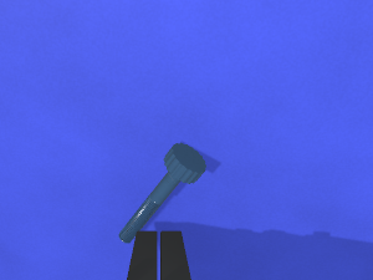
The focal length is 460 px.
Between the spot at (230,227) and the bolt at (179,168), the one lying at greater depth is the spot at (230,227).
Between the spot at (310,277) and the spot at (6,147), the object deeper in the scene is the spot at (310,277).
The spot at (98,218) sits 15.9 centimetres from the camera.
Measured point to point, the bolt at (179,168) and the spot at (129,190) are 2.8 centimetres apart.
The z-distance from the camera to the spot at (97,189) is 15.2 centimetres.
The spot at (213,243) has a depth from the camera of 16.3 centimetres.
